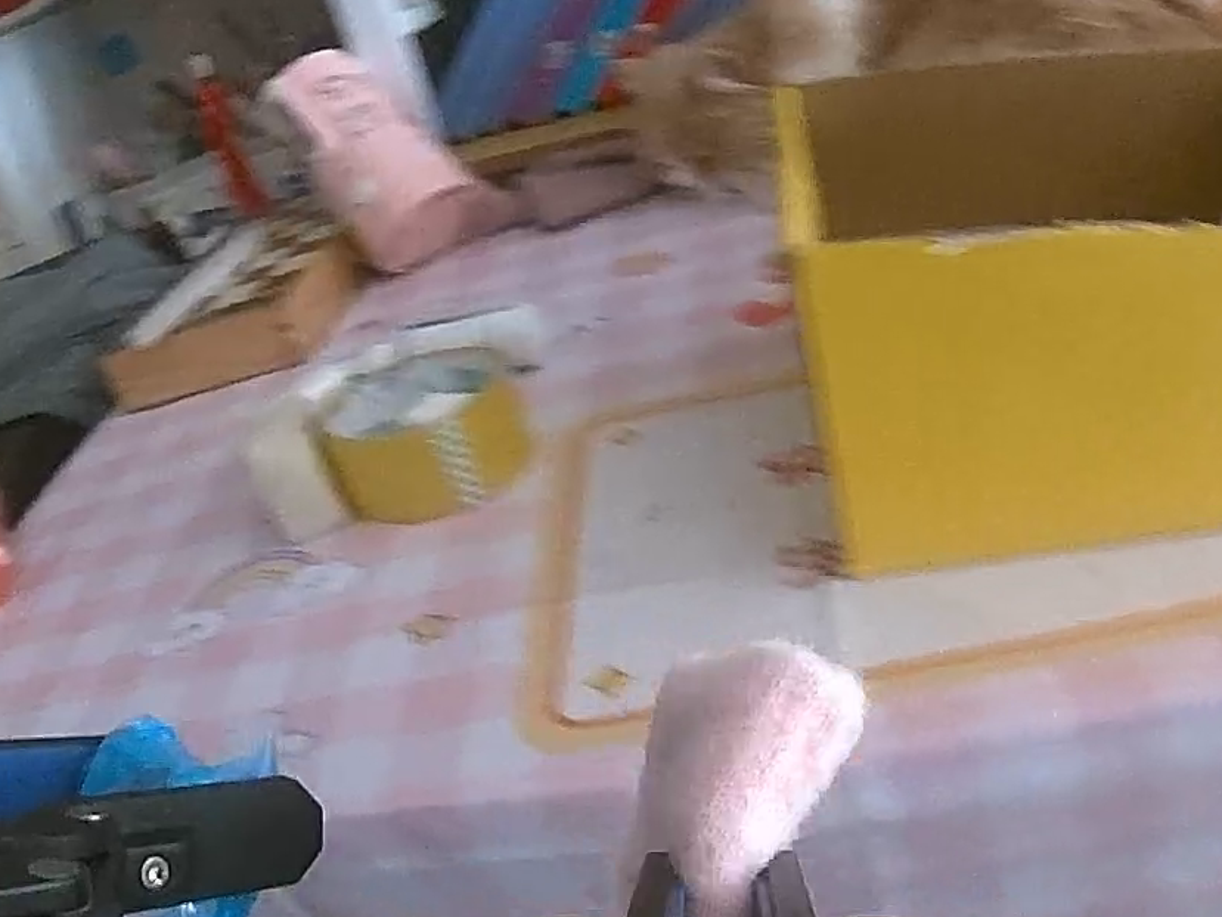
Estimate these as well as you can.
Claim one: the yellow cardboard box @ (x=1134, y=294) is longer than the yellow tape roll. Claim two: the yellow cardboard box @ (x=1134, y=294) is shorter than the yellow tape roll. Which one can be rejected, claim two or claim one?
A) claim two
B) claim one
A

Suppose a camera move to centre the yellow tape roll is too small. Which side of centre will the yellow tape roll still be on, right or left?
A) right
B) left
B

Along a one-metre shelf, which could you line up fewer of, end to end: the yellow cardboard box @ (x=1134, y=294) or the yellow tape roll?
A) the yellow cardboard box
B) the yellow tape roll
A

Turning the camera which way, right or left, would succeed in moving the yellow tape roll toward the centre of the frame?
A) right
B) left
B

